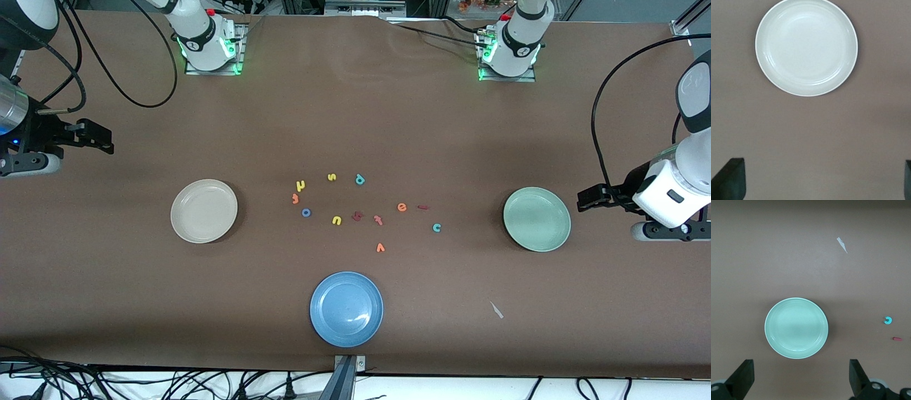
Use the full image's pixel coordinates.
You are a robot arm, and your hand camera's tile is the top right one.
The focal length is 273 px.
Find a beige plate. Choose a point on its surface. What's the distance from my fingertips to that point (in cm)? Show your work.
Where the fingertips would meet: at (827, 165), depth ≈ 16.4 cm
Beige plate: at (806, 45), depth ≈ 54.6 cm
Forward = object depth - fingertip depth = 54.6 - 16.4 = 38.2 cm
Right of the fingertips ≈ -6.7 cm
Down from the fingertips ≈ -10.4 cm
Total distance = √(forward² + right² + down²) = √(38.2² + (-6.7)² + (-10.4)²) = 40.2 cm
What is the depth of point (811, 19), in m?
0.533
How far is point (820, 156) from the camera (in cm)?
60.9
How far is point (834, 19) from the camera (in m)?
0.529
